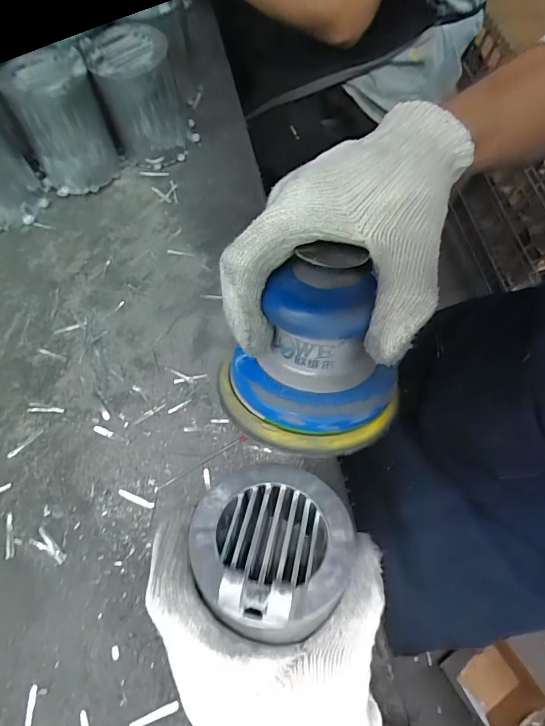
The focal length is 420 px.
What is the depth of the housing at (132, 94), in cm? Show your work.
Endpoints: (116, 24), (167, 166)
True size ≈ 17.0 cm
Size in pixels = sqrt((167 - 116)^2 + (166 - 24)^2) = 151 px
Distance from the camera = focal length * true size / size in pixels = 420 * 17.0 / 151 = 47.3 cm
